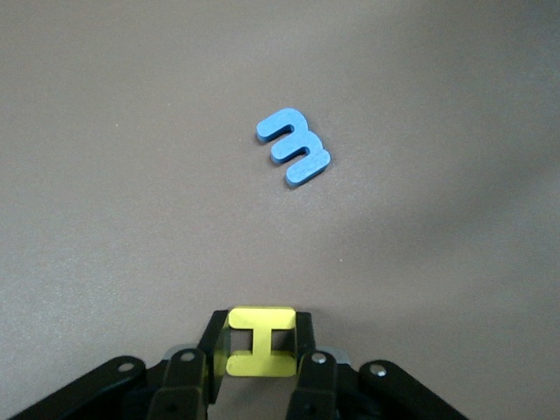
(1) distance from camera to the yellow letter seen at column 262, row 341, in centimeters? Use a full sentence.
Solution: Looking through the camera, the yellow letter seen at column 262, row 341 is about 14.8 cm away.
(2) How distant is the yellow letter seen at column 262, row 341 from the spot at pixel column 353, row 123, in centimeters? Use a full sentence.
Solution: Measured in 3D, the distance from the spot at pixel column 353, row 123 to the yellow letter seen at column 262, row 341 is 11.8 cm.
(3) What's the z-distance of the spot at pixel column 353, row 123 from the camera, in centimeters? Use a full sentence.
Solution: Along the camera's viewing axis, the spot at pixel column 353, row 123 is 17.9 cm out.
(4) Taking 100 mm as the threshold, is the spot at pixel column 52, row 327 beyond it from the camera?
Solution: yes
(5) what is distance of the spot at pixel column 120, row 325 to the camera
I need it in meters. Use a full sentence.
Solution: The distance from the camera to the spot at pixel column 120, row 325 is 0.159 m.
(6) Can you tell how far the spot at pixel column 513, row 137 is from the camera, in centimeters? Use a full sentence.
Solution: From the lens, the spot at pixel column 513, row 137 is about 18.0 cm away.
